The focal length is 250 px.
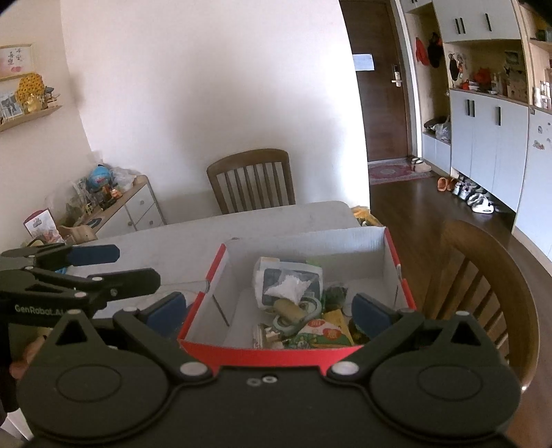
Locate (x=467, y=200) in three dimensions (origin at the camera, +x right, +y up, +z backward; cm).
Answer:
(175.1, 31.3, -176.9)

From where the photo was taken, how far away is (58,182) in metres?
1.008

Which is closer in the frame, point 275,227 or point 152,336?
point 152,336

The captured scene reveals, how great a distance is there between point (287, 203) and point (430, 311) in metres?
0.975

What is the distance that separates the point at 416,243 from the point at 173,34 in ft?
6.562

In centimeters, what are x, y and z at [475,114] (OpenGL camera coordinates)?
(168.6, 98.9, -142.2)

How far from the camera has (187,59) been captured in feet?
3.499

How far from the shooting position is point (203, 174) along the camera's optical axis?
4.651 ft

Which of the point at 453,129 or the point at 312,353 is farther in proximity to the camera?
the point at 453,129

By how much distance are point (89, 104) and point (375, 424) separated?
179.5 centimetres

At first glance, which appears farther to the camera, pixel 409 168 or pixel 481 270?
pixel 409 168

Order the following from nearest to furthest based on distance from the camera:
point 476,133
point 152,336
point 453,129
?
point 152,336 < point 476,133 < point 453,129

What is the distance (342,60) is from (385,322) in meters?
1.379

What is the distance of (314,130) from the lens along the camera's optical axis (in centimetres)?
127.2

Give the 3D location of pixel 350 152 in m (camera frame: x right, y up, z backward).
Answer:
(0.445, 0.459, -1.327)

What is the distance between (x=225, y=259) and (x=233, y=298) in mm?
75

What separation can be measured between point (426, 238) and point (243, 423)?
1.924m

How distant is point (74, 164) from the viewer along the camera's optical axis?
3.751 ft

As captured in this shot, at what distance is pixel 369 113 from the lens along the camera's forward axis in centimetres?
255.9

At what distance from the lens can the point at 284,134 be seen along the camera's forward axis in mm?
1290

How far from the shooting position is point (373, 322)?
9.6cm

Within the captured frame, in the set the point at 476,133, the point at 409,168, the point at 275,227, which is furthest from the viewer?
the point at 409,168

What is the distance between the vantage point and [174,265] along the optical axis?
617 millimetres
